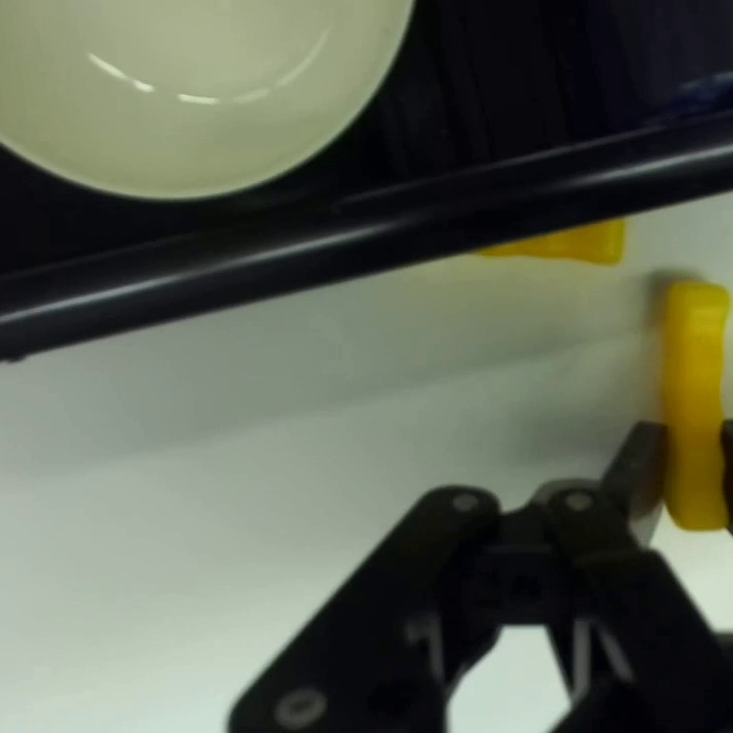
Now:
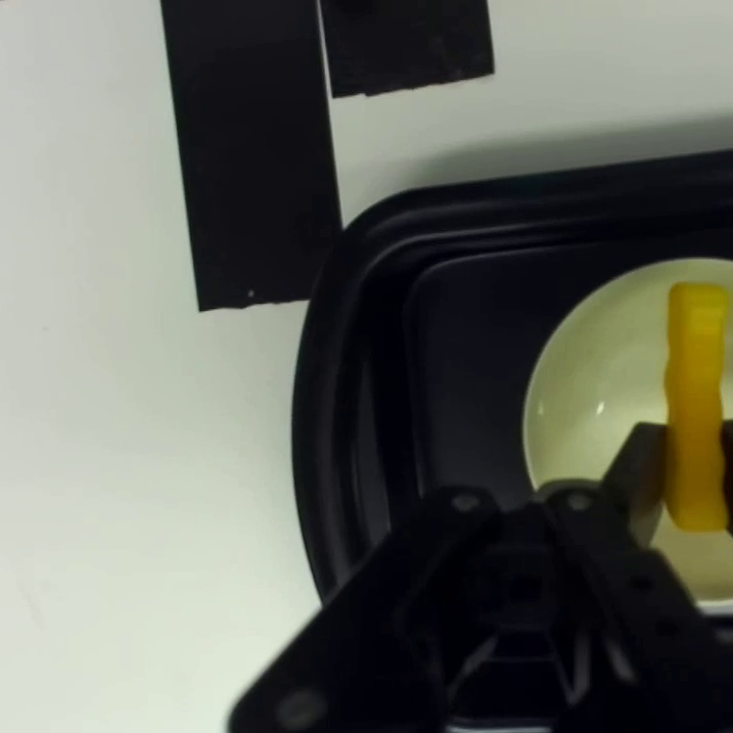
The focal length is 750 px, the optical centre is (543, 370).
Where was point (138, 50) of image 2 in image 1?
out of view
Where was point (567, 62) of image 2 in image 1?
out of view
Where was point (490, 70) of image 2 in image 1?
out of view
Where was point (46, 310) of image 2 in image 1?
out of view
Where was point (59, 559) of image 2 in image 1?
out of view
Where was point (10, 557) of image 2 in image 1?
out of view
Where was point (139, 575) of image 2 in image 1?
out of view
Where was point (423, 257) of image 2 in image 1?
out of view
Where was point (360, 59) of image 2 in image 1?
out of view
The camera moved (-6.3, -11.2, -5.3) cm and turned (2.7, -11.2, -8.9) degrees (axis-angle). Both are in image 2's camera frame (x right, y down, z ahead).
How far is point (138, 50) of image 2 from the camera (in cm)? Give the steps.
In image 1: out of view, so can't triangulate
Depth by eye ≈ 23.0 cm
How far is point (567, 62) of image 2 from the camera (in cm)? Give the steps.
In image 1: out of view, so can't triangulate
Depth by eye ≈ 21.2 cm
